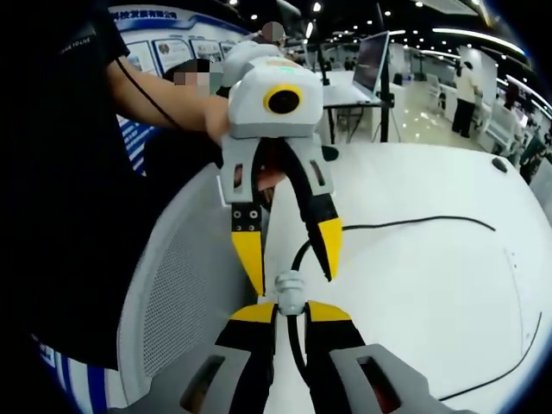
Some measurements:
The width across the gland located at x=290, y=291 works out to 1.8 centimetres.
